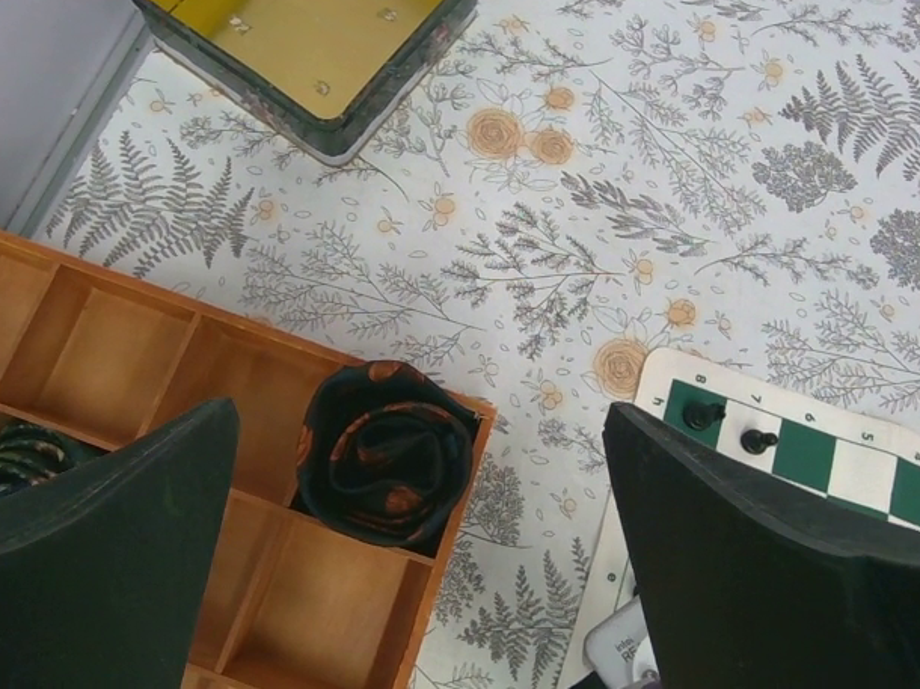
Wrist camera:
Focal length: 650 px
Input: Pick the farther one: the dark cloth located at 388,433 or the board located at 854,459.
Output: The board.
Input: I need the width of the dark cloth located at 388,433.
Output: 86 millimeters.
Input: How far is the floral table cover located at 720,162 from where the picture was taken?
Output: 454 millimeters.
